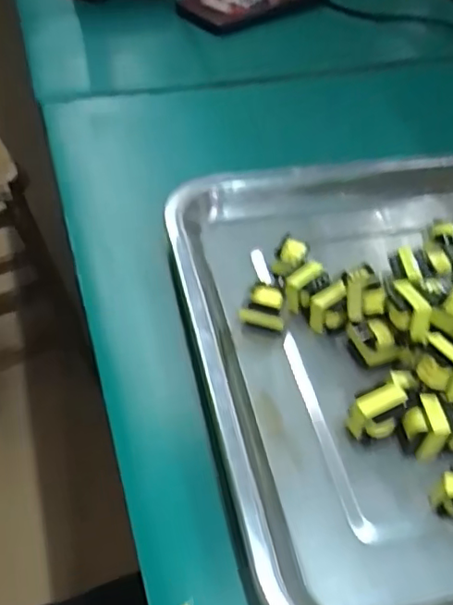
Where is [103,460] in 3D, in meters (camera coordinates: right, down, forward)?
(-0.279, 0.356, 1.268)

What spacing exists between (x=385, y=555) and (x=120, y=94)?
1.306 feet

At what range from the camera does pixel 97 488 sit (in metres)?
1.26

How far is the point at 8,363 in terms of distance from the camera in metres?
1.20

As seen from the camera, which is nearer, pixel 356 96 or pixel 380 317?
pixel 380 317

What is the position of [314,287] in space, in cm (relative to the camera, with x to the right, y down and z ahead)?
(4.7, -0.8, 30.7)

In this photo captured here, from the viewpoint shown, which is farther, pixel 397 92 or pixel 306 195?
pixel 397 92

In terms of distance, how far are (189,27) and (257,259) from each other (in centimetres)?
33.2

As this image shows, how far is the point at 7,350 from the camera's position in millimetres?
1173

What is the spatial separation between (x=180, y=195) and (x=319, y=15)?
0.38m

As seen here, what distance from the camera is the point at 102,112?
45.3cm

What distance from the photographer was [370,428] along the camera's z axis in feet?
0.84

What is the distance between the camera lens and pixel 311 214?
1.274ft

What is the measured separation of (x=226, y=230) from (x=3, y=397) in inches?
39.76

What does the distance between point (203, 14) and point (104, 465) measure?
968 millimetres

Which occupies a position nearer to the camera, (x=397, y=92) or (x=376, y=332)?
(x=376, y=332)

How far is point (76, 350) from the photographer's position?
1214mm

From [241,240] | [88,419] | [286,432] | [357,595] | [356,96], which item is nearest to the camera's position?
[357,595]

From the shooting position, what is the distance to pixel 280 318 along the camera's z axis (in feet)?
0.99

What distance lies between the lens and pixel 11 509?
1241mm

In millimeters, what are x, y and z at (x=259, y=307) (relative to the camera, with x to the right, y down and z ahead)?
(17, 3, 303)

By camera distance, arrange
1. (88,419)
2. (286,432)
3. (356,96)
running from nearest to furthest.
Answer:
(286,432), (356,96), (88,419)

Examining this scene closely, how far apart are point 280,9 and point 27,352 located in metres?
0.85
